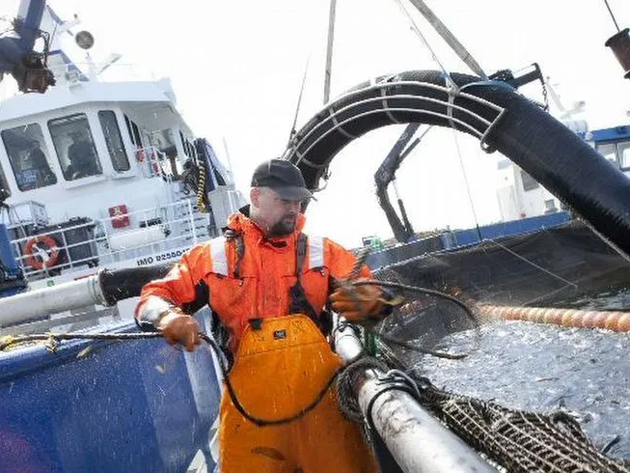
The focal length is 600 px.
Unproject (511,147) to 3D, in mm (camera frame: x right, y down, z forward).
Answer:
(1789, -812, 5346)

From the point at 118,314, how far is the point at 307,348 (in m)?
8.24

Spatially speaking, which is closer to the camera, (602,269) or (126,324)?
(126,324)

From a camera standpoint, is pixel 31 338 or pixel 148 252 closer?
pixel 31 338

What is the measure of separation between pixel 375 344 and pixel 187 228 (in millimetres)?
11408

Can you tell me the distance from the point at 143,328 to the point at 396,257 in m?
11.5

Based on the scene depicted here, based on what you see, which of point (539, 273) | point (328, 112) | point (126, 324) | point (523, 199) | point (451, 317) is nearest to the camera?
point (126, 324)

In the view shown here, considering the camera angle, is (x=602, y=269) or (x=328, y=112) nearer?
(x=328, y=112)

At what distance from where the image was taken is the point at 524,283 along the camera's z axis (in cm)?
1288

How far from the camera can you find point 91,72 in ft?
50.7

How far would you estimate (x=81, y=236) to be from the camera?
13.1 meters

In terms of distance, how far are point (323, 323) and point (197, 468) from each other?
82.8 inches

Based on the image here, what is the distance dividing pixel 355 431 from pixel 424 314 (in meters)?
8.06

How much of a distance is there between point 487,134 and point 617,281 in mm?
9479

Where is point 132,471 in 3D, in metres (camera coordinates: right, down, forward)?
(-1.05, 1.37, 3.62)

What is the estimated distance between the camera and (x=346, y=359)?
347cm

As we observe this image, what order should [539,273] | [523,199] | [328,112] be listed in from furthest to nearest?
[523,199] > [539,273] > [328,112]

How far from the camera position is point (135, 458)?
3702mm

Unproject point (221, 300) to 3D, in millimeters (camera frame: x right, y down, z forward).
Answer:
(-486, 337, 3220)

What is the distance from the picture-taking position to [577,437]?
2.92m

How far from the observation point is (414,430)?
195 centimetres

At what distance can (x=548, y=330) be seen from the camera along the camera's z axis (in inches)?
343

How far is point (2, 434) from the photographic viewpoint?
2.59 meters
